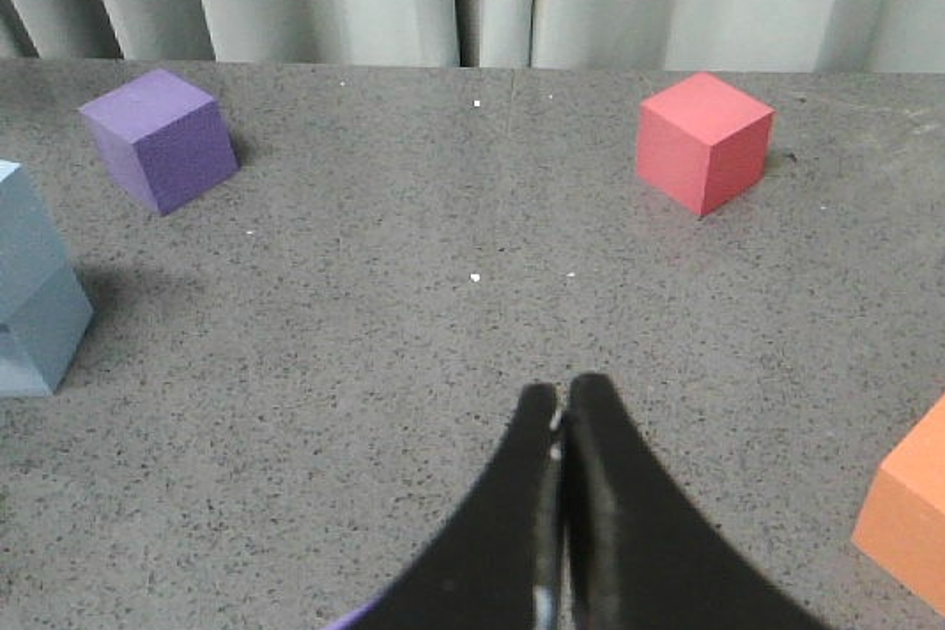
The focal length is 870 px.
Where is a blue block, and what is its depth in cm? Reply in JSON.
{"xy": [45, 308], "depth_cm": 45.4}
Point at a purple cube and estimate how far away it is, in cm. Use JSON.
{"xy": [160, 130], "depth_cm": 53.7}
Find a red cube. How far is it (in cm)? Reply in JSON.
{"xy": [705, 131], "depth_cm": 54.1}
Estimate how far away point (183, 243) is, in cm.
54.6
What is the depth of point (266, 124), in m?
0.642
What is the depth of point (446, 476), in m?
0.425
